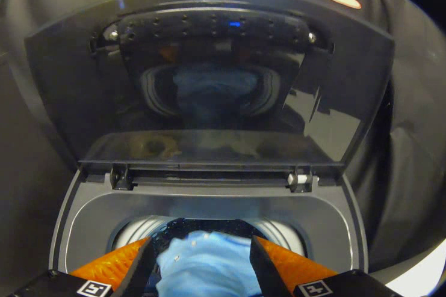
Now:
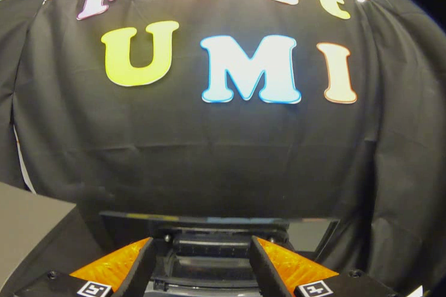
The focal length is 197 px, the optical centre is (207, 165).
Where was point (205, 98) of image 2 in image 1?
out of view
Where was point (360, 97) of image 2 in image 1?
[364, 6]
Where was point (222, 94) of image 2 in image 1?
out of view
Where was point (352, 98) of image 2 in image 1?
[356, 5]
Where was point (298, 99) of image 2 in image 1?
out of view
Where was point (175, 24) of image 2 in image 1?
out of view
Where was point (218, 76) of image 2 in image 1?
out of view
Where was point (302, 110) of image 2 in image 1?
out of view
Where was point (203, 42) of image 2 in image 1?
out of view
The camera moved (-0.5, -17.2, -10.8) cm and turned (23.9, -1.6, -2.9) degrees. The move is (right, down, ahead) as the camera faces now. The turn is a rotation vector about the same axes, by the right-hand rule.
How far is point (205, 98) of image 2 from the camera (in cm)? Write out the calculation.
Same point in image 1: out of view, so can't triangulate
Depth by eye ≈ 67.1 cm
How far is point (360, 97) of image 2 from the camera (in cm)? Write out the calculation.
Same point in image 1: (364, 6)
Lens distortion: too large to triangulate
Depth by eye ≈ 58.2 cm
